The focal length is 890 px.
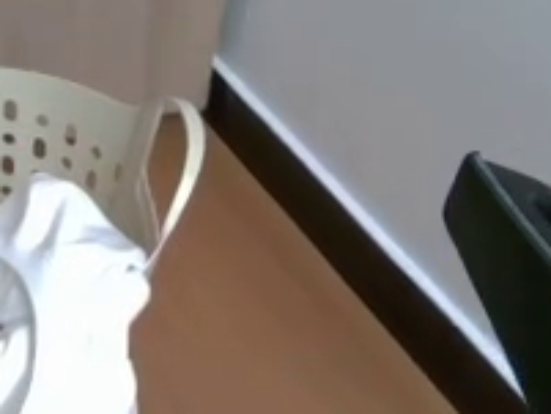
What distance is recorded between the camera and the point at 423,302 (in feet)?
3.476

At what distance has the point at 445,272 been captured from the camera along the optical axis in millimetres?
1028

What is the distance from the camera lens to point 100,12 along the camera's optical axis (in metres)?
1.145

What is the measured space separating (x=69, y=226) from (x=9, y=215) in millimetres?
61

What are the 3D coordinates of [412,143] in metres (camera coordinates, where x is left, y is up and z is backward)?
(-0.142, 0.067, -1.026)

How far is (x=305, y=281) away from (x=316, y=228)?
0.074 m

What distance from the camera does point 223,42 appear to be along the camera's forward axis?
1.287 meters

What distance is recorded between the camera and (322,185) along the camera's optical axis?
3.788 feet

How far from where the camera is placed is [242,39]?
1.248 m

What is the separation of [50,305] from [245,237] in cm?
61.7

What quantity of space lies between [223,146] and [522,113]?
50.9 cm

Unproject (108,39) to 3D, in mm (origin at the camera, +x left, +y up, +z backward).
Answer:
(220, 223, -1187)

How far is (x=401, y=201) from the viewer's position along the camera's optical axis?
1.063 m

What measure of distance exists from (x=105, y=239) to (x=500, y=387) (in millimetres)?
529

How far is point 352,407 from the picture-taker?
1023 mm

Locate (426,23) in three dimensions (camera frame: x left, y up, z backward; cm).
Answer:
(-14.6, 18.4, -96.5)

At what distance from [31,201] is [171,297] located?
18.42 inches

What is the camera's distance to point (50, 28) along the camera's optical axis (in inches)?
44.07
